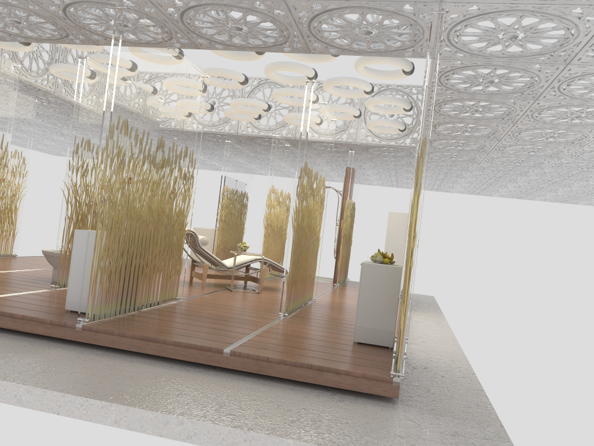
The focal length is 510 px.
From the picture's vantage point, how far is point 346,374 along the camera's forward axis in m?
3.64

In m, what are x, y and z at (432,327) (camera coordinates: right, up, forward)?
(1.88, -1.45, 7.14)

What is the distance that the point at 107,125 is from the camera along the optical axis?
422 centimetres

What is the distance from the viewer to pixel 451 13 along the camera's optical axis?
4083mm

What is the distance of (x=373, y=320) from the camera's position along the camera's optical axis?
4.59m

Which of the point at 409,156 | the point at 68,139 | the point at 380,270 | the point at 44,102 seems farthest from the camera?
the point at 68,139

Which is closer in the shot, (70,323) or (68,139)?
(70,323)

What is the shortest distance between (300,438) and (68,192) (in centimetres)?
414

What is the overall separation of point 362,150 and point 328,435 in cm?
839

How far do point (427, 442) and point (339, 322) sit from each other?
277cm

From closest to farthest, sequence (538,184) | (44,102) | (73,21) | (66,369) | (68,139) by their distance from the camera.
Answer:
(66,369), (73,21), (44,102), (538,184), (68,139)

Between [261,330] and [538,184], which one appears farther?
[538,184]

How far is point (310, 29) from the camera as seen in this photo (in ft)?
15.5

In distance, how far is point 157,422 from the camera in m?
2.88

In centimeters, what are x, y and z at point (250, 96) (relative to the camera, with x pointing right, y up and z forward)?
(-96, 262, 1062)

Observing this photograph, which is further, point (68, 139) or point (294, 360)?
point (68, 139)

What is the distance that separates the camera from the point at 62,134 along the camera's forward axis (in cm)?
1360

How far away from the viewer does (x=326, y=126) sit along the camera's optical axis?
6.67m

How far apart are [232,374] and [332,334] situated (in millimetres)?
1397

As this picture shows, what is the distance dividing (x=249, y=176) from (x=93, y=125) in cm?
599

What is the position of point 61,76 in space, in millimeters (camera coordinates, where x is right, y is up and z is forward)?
(-3845, 2388, 8388)

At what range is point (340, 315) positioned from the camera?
622cm

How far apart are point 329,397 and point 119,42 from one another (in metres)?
3.20
